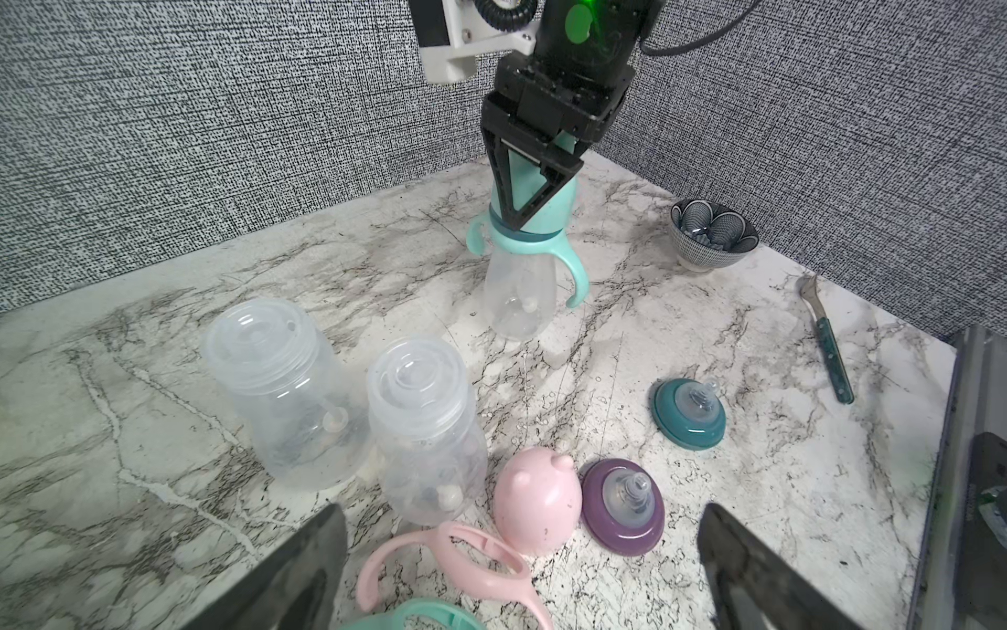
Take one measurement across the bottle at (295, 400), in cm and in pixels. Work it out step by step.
Actual size ≈ 13.5 cm
Opposite edges: (242, 303), (340, 481)
Apparent size = √((340 − 242)² + (481 − 303)²) = 203 px
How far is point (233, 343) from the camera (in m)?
0.179
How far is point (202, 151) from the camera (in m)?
0.398
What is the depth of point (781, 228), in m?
0.574
